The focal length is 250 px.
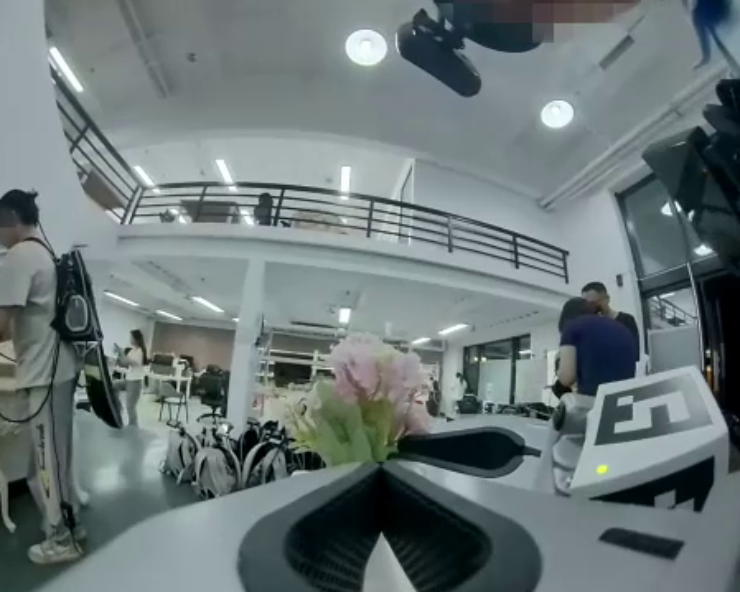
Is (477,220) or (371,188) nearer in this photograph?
(477,220)

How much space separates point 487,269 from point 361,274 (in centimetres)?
176.5

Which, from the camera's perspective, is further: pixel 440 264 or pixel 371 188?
pixel 371 188

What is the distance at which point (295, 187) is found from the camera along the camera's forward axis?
356.3 centimetres

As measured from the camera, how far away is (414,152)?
13.433ft

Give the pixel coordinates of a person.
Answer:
[23, 365]

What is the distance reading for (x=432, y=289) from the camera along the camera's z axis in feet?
11.555

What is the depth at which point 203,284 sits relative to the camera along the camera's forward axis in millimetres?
4416

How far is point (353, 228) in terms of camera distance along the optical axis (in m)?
3.522

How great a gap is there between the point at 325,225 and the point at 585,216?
4.559m

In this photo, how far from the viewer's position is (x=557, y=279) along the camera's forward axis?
12.923 ft

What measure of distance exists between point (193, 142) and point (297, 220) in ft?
12.400

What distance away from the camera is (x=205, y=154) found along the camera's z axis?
485.3 cm

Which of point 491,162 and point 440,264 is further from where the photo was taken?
point 491,162

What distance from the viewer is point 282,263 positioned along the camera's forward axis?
307.9cm

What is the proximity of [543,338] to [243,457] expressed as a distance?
519.4 centimetres

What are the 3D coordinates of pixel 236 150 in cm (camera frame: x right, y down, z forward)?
(-288.2, -327.1, 491.1)

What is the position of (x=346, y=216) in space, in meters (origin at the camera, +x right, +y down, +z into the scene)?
(-0.328, -1.137, 3.566)
